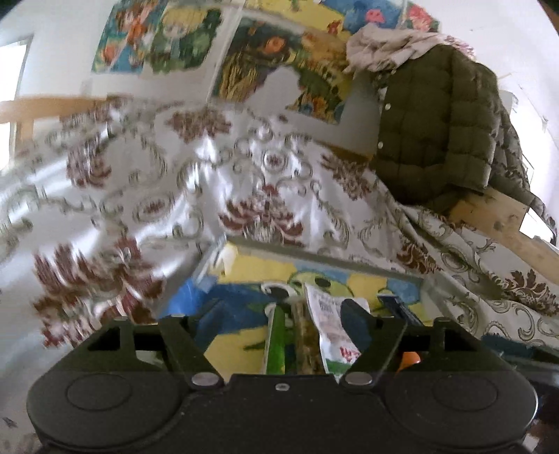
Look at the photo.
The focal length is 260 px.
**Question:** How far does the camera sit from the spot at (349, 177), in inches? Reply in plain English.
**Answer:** The distance between the lens and the spot at (349, 177) is 24.3 in.

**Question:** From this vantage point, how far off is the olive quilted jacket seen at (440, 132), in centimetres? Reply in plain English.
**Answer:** Relative to the camera, the olive quilted jacket seen at (440, 132) sits at a depth of 62.1 cm.

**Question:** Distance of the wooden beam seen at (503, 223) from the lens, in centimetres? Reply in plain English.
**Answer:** In camera coordinates, the wooden beam seen at (503, 223) has a depth of 47.6 cm.

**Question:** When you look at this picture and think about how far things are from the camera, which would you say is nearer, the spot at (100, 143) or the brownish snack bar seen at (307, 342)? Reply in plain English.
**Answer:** Checking the spot at (100, 143) against the brownish snack bar seen at (307, 342), the one with less depth is the brownish snack bar seen at (307, 342).

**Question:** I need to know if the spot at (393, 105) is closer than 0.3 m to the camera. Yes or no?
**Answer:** No.

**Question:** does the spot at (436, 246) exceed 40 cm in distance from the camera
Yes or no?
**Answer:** Yes.

